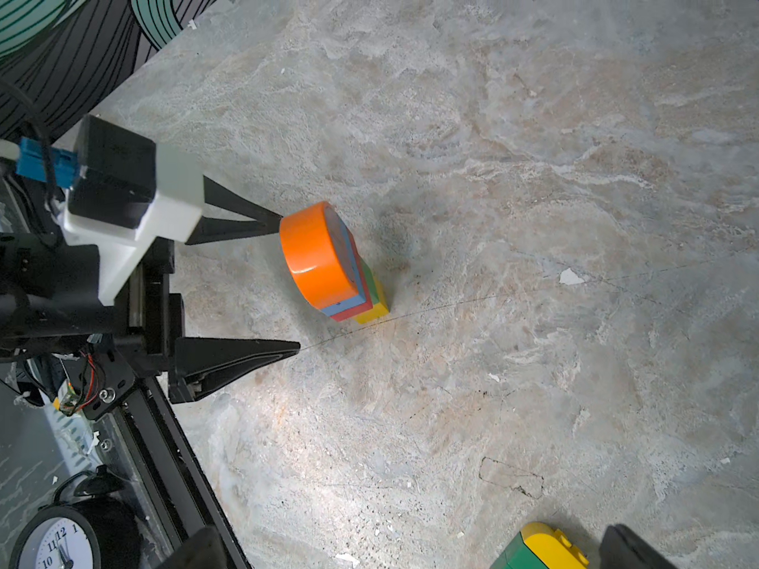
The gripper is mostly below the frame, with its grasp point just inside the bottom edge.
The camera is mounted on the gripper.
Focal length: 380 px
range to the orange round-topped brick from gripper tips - 183mm
